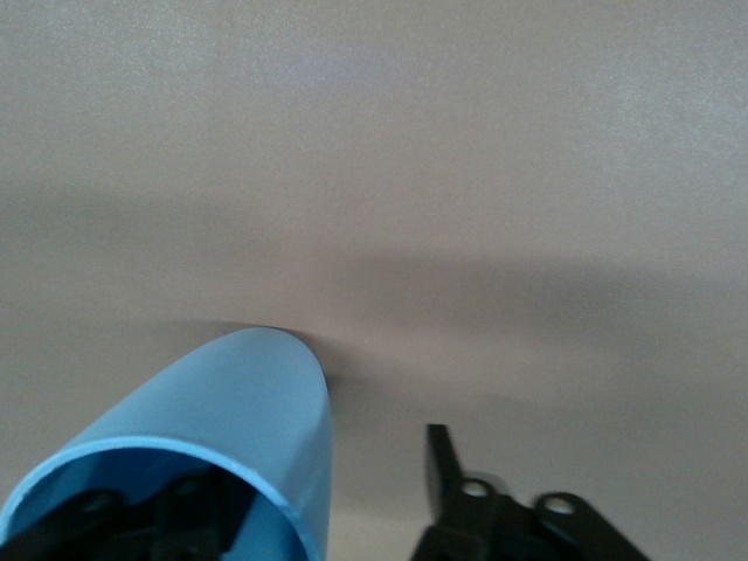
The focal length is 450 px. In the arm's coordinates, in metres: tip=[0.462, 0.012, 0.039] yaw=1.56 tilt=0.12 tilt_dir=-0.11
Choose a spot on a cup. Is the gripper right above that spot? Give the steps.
Cup: pixel (235, 422)
Spot straight below the gripper: (347, 446)
Gap right in the picture ~ -0.023 m
Gap up in the picture ~ 0.037 m
Picture right, in the arm's axes = (cos(yaw), sin(yaw)) = (cos(1.56), sin(1.56)) = (0.011, 1.000)
Picture up, in the arm's axes = (-sin(yaw), cos(yaw)) = (-1.000, 0.011)
Move = gap right * picture right + gap up * picture up = -0.023 * (0.011, 1.000) + 0.037 * (-1.000, 0.011) = (-0.037, -0.023) m
Goal = tip + move = (0.462, 0.012) + (-0.037, -0.023) = (0.425, -0.011) m
Length of the move = sqrt((-0.037)**2 + (-0.023)**2) = 0.044 m
Lined up (within 0.02 m)? 0.044 >= 0.02, so no
